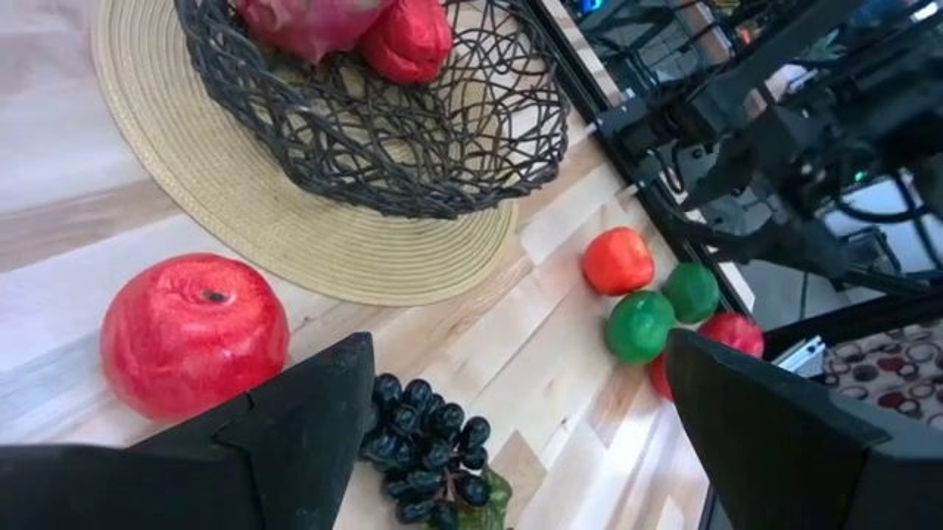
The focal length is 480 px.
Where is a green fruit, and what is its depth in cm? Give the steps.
Location: (640, 324)
Edges: (623, 359), (656, 292)
Size in the image = sqrt((656 - 623)^2 + (359 - 292)^2) = 75 px
Real size: about 8.0 cm
Distance from the camera = focal length * real size / size in the image = 480 * 8.0 / 75 = 51.2 cm
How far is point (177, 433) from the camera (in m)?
0.063
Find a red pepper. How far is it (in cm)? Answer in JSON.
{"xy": [407, 39], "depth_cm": 39.7}
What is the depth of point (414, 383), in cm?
29.8
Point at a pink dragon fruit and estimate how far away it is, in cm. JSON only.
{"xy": [310, 28], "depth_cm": 33.2}
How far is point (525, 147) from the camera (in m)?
0.458
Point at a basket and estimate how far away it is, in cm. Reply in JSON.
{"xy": [439, 147], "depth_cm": 46.0}
